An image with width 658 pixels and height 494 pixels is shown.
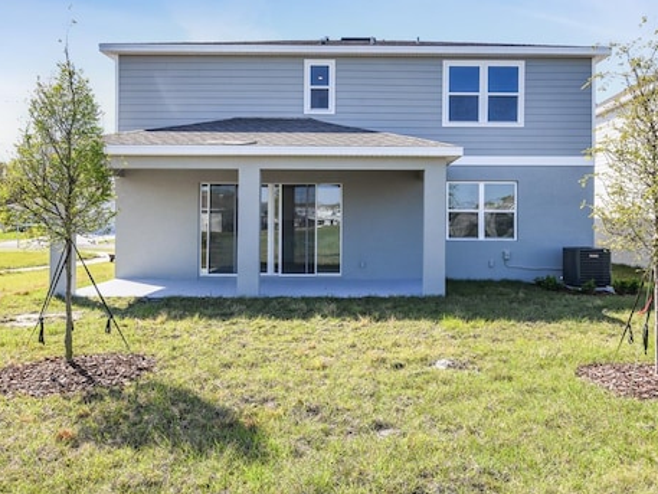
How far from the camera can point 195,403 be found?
510cm

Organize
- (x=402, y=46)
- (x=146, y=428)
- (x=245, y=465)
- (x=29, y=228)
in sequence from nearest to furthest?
(x=245, y=465) < (x=146, y=428) < (x=29, y=228) < (x=402, y=46)

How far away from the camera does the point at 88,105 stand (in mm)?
6328

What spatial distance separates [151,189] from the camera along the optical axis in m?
13.6

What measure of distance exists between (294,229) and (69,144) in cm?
791

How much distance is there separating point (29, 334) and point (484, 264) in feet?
32.9

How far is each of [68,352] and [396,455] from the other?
424 cm

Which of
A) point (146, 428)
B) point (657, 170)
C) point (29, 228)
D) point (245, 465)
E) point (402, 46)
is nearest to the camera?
point (245, 465)

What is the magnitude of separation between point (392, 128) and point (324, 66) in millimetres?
2352

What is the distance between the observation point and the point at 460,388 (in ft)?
17.8

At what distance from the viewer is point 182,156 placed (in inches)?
418

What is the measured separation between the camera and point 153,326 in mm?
8449

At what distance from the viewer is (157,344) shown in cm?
732

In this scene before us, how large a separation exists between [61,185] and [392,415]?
4503 millimetres

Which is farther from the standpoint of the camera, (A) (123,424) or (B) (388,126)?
(B) (388,126)

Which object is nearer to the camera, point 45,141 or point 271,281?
point 45,141

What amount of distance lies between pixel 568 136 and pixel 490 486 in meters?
11.8

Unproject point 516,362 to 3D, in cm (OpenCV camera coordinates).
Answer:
(224, 137, 628)

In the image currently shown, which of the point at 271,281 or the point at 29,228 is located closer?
the point at 29,228

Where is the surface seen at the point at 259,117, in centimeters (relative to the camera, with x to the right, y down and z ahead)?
(-176, -335, 1372)

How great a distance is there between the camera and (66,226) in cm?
638

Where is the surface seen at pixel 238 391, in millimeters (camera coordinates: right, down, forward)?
(-899, 1438, 5460)

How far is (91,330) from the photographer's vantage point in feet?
26.8
